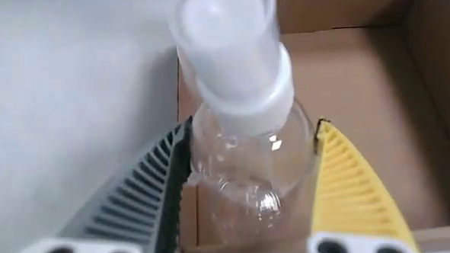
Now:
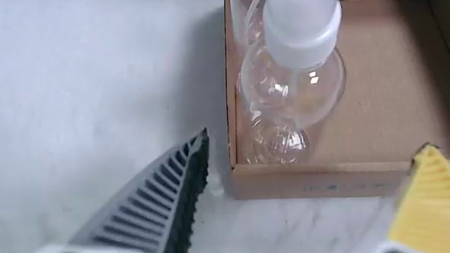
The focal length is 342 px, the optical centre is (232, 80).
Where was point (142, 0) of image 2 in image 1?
[96, 44]
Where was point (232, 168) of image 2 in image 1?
[182, 252]
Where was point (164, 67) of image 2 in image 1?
[118, 119]
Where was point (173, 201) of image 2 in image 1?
on the gripper
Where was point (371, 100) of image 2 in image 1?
hidden
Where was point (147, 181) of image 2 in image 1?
on the gripper
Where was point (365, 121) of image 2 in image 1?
hidden
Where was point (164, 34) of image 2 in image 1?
[119, 81]
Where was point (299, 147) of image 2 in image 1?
[270, 206]
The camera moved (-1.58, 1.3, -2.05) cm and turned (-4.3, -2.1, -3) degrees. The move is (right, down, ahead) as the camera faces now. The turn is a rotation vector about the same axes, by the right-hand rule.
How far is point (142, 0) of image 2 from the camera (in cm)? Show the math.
In image 1: (96, 44)
Lens distortion: small
Without the rotation = (96, 44) rotated by (4.3, 2.1, 3) degrees = (112, 12)
Parallax in x = 112 - 142 = -30 px
Pixels from centre = 112 - 232 = -120 px
Depth = (focal length * move right - pixels from centre * move ahead) / parallax = (342 * (-1.58) - (-120) * (-2.05)) / (-30) = (-540.36 - 246) / (-30) = -786.36 / (-30) = 26.2 cm
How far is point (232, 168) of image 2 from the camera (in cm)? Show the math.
In image 1: (182, 252)
Lens distortion: small
Without the rotation = (182, 252) rotated by (4.3, 2.1, 3) degrees = (188, 218)
Parallax in y = 218 - 168 = 50 px
Pixels from centre = 218 - 80 = 138 px
Depth = (focal length * move down - pixels from centre * move ahead) / parallax = (342 * 1.3 - 138 * (-2.05)) / 50 = (444.6 - (-282.9)) / 50 = 727.5 / 50 = 14.6 cm
